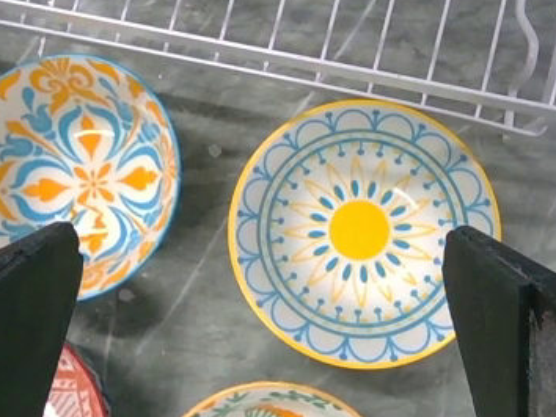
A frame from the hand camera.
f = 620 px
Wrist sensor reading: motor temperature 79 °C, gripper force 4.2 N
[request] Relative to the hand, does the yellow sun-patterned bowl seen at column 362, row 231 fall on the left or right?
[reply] Right.
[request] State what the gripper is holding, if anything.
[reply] nothing
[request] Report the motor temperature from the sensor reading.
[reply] The motor temperature is 79 °C.
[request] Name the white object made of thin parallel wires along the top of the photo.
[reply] a wire rack
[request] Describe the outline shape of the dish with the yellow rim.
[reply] The dish with the yellow rim is round.
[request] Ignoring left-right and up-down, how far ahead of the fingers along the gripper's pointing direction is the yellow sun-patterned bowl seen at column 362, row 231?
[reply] 96 mm.
